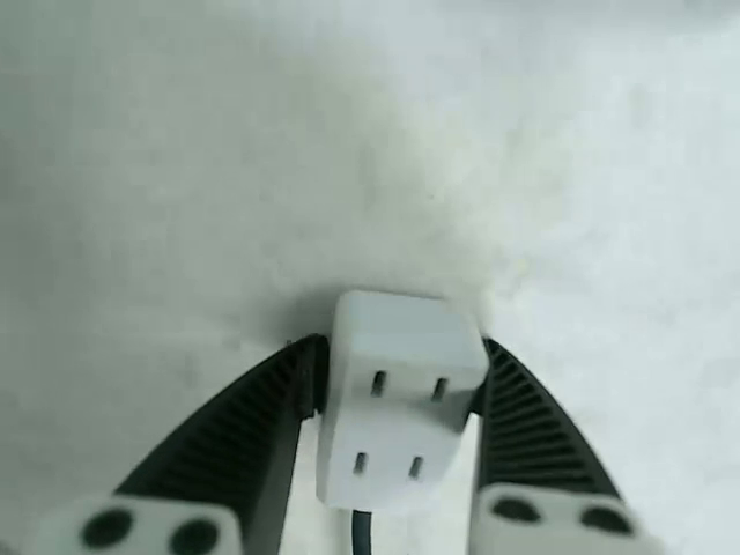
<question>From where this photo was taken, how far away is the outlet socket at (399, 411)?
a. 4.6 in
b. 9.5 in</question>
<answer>a.</answer>
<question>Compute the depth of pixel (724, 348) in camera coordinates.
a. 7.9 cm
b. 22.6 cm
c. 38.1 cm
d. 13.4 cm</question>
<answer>d.</answer>
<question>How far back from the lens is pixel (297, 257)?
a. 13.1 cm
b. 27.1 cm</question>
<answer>a.</answer>
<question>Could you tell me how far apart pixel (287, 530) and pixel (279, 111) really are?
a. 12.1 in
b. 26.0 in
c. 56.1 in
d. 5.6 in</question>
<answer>d.</answer>
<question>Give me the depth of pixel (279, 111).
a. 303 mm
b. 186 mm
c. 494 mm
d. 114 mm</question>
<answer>d.</answer>
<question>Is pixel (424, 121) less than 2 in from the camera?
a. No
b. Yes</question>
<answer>a.</answer>
